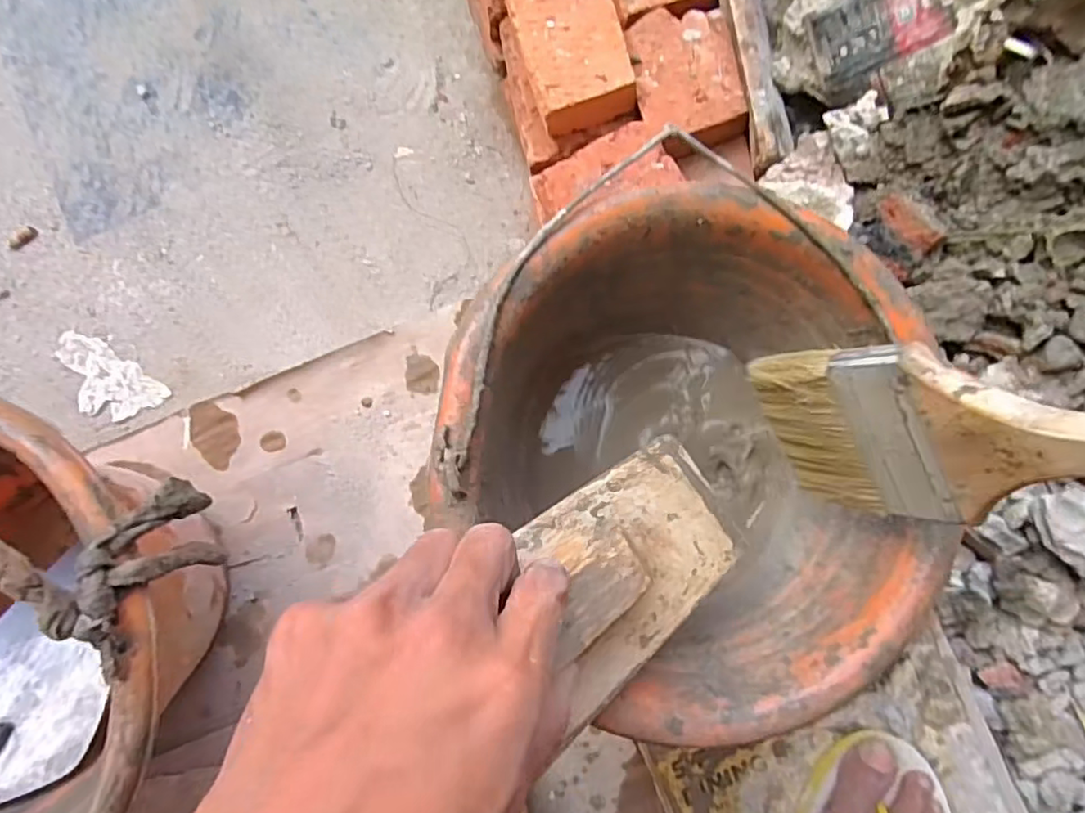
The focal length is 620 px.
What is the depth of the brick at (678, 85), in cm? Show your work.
Edges: (710, 10), (709, 145)
True size ≈ 10.9 cm
Apparent size = √((710 − 709)² + (145 − 10)²) = 135 px
Distance = focal length × true size ÷ apparent size = 620 × 10.9 ÷ 135 = 50.1 cm
